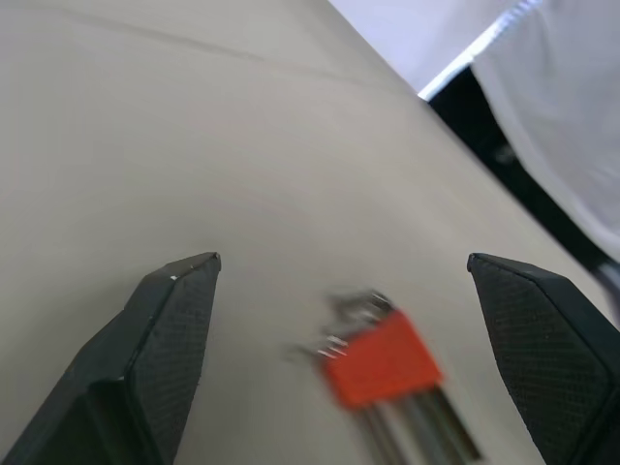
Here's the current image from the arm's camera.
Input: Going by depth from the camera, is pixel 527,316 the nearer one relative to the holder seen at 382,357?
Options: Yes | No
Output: Yes
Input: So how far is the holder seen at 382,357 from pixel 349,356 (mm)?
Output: 10 millimetres
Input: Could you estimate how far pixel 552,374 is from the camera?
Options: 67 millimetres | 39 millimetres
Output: 67 millimetres
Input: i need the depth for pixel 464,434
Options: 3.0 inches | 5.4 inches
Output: 5.4 inches
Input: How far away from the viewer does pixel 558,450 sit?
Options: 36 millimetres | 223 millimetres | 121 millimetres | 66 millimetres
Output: 66 millimetres
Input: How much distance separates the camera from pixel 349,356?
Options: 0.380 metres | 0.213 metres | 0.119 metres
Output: 0.119 metres
